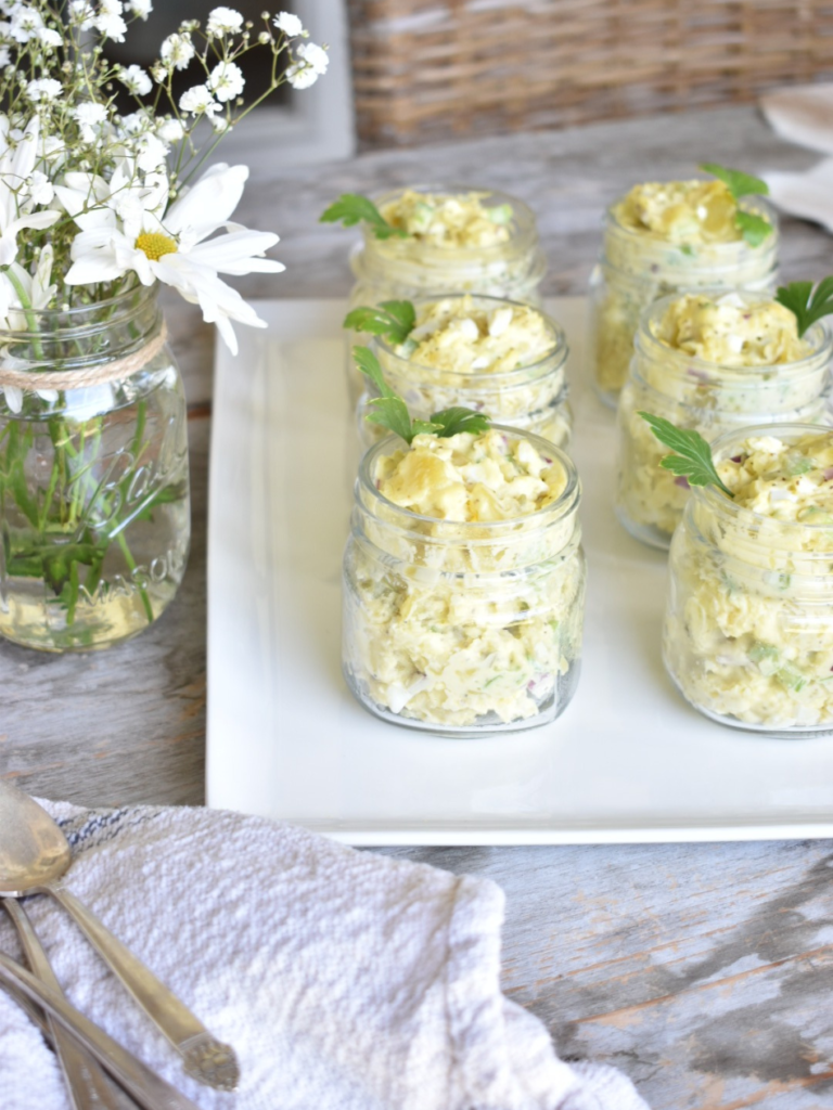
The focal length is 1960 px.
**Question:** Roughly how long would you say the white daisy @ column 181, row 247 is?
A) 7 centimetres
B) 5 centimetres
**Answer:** A) 7 centimetres

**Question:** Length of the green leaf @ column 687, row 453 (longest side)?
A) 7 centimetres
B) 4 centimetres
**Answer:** B) 4 centimetres

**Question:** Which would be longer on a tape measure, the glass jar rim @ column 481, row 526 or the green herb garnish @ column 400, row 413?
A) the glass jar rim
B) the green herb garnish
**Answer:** A) the glass jar rim

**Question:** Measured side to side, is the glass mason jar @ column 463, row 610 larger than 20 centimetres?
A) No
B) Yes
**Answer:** A) No

